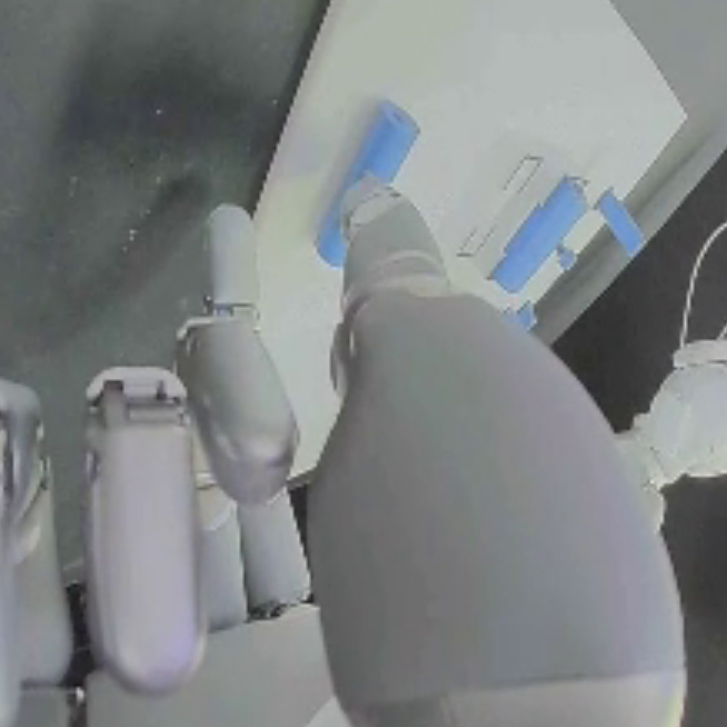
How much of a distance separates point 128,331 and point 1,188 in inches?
2.82

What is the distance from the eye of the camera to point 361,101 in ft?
0.425

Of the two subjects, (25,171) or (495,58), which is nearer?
(25,171)

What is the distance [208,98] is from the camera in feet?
0.335

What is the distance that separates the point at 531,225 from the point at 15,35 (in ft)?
0.753

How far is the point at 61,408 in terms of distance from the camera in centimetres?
15.4

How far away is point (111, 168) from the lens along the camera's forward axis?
0.323ft

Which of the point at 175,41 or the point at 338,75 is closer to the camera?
the point at 175,41

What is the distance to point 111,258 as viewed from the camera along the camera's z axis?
0.120 meters

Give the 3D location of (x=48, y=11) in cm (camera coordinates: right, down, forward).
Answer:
(-6.0, -5.5, 6.2)

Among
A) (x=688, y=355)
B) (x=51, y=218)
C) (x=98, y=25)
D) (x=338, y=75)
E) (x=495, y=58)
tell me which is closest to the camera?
(x=98, y=25)

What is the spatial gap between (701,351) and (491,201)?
392 millimetres

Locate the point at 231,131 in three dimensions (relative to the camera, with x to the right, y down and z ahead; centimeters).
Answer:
(-3.6, -5.2, 11.5)

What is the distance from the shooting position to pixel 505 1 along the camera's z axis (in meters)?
0.129

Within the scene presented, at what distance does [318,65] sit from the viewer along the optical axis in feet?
0.361

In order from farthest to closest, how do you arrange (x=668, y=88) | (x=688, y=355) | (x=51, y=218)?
(x=688, y=355) → (x=668, y=88) → (x=51, y=218)

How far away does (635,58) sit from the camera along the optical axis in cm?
20.6

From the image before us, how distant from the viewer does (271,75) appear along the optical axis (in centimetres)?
10.9

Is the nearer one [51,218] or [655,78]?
[51,218]

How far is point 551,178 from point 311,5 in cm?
15.4

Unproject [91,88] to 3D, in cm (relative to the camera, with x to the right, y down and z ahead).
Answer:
(-5.9, -4.9, 8.0)

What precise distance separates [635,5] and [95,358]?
0.891 feet

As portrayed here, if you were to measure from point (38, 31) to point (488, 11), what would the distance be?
0.131m
